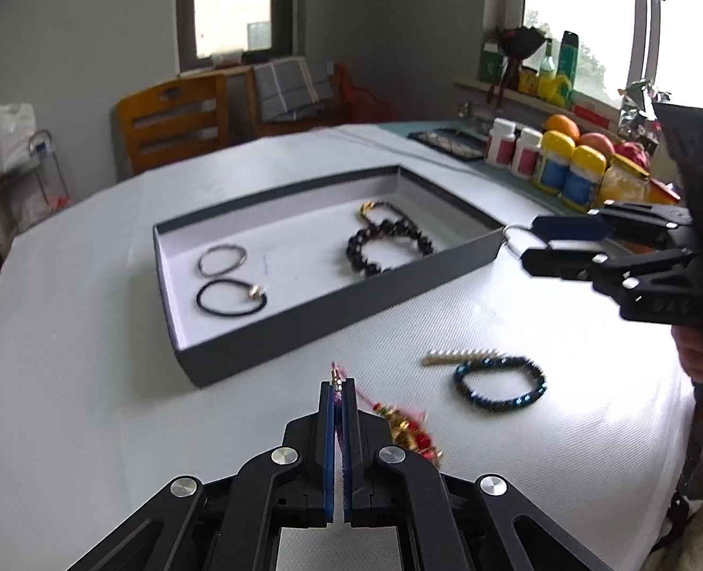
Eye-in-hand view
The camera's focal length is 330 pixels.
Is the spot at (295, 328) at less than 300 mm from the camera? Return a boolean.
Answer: True
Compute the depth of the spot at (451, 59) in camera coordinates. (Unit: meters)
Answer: 0.953 m
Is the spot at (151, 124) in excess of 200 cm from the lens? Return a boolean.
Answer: False
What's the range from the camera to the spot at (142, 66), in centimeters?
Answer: 81.3 cm
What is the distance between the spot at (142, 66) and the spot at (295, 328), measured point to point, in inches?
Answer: 50.5 in
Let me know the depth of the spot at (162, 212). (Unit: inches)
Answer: 14.6 in
